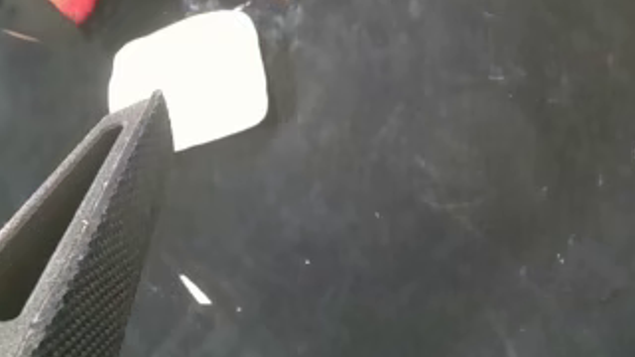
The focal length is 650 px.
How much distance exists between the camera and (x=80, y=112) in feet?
1.255

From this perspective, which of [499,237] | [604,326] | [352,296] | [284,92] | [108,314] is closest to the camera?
[108,314]

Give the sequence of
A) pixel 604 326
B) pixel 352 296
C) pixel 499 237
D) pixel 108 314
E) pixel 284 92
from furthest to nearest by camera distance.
pixel 284 92 > pixel 352 296 > pixel 499 237 > pixel 604 326 > pixel 108 314

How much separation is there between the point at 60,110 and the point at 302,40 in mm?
161

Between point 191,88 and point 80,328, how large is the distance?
252mm

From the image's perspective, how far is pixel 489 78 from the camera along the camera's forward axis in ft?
0.921

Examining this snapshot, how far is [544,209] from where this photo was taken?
0.265m

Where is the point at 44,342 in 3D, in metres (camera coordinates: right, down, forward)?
(-0.033, 0.020, 0.080)

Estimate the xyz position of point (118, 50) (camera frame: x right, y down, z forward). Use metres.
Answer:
(-0.114, -0.074, 0.375)

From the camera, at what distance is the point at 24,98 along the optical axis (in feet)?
1.321

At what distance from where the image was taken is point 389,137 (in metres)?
0.298

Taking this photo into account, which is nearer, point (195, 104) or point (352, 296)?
point (352, 296)

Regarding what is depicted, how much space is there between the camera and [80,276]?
9.0 cm

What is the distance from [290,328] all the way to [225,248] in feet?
0.174

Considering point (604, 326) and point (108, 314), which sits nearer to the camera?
point (108, 314)

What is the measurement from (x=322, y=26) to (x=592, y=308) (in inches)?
7.07

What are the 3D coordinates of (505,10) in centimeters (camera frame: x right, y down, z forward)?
(8.4, -7.5, 28.0)

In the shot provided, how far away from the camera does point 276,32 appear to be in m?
0.331

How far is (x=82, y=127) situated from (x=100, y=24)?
0.062m

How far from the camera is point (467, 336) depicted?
274 millimetres

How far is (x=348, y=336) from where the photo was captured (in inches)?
11.73

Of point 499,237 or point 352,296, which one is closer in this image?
point 499,237

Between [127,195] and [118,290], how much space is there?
0.015m
